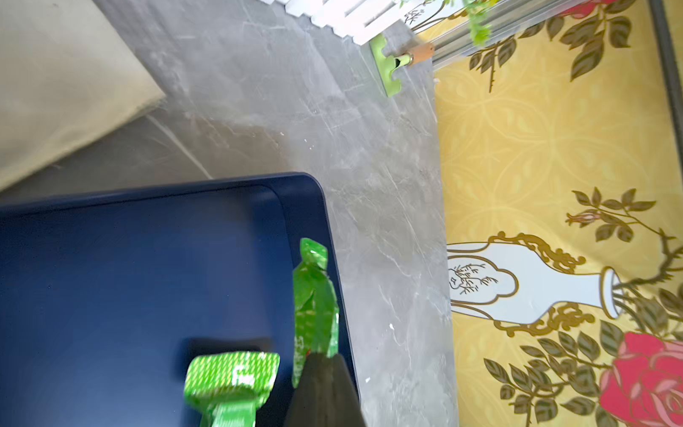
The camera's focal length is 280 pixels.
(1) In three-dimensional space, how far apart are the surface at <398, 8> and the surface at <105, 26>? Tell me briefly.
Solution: Roughly 0.280 m.
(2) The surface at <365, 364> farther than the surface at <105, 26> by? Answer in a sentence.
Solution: The surface at <365, 364> is 0.159 m farther back.
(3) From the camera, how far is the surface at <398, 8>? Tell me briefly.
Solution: Estimated at 0.317 m.
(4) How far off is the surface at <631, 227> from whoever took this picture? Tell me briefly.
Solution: 0.420 m, roughly.
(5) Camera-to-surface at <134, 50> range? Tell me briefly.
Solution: Approximately 0.174 m.
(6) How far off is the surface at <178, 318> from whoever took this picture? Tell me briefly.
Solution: 0.178 m from the camera.
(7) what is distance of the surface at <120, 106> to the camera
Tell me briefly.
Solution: Close to 0.159 m.
